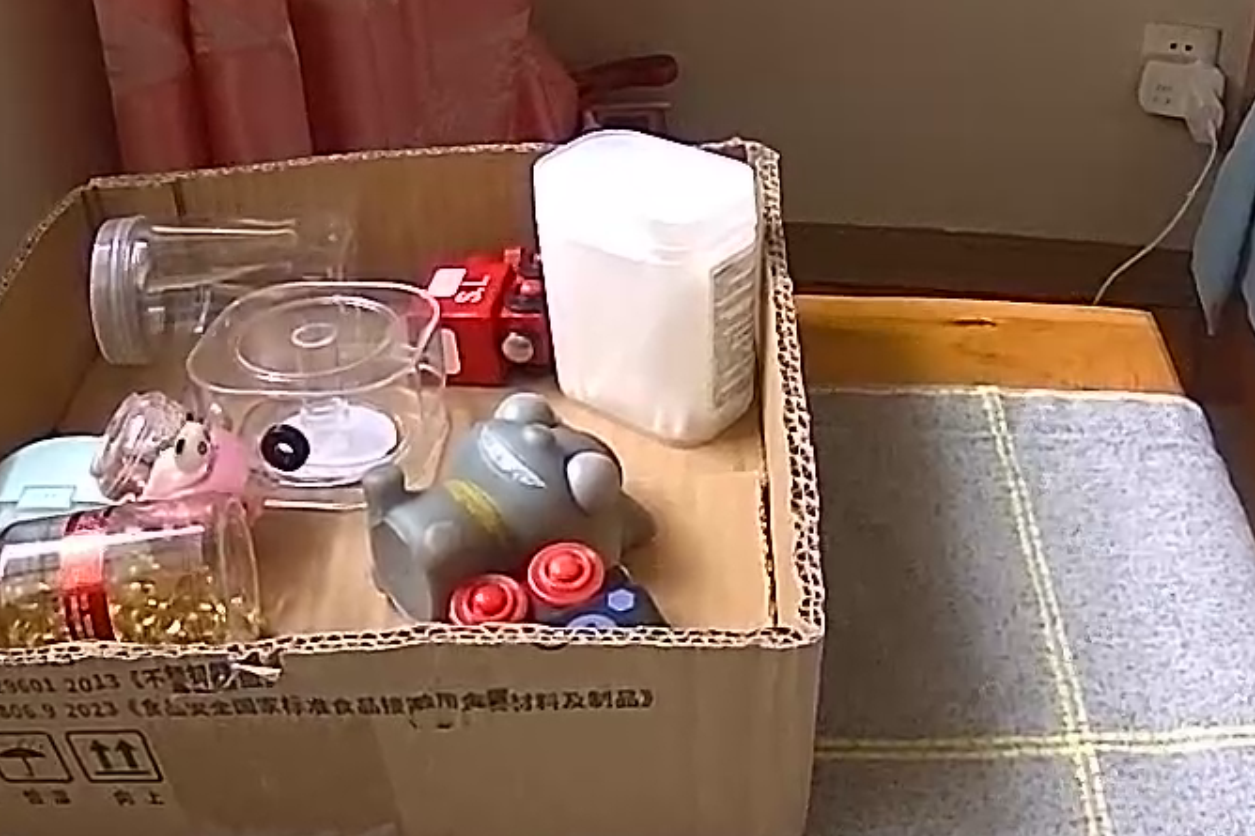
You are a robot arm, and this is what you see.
(1) If the cardboard box near <356, 752> gets towed away from the middle of the image, which side goes first, right or left?
Solution: left
(2) Approaching the red toy to sweep it over to the capsule bottle near <92, 587>: come at it from the left or right, in camera terms?
Solution: right
(3) Would pulling the cardboard box near <356, 752> to the right bring it closer to the centre of the photo?
Solution: yes
(4) Which side of the capsule bottle near <92, 587>, right or left as the camera sees it, would you poke so that it slides closer to the red toy?
Solution: left
